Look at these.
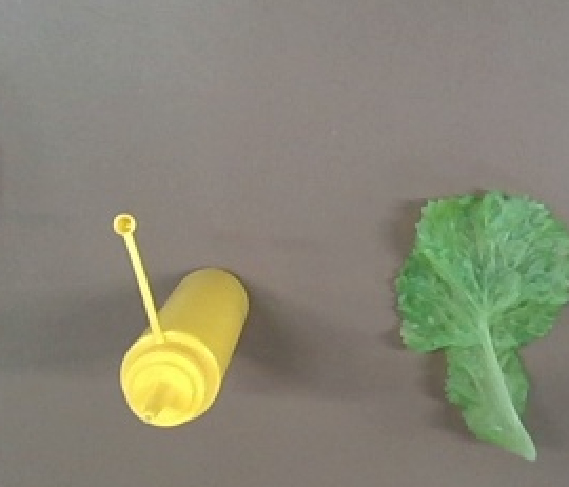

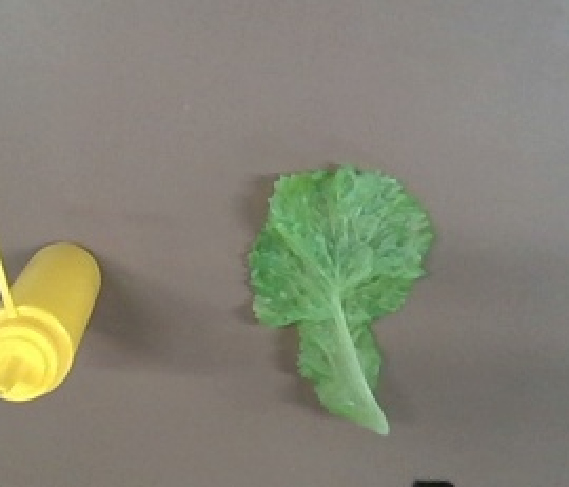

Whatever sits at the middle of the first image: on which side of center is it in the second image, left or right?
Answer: Left.
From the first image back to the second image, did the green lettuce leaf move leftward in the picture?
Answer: Yes.
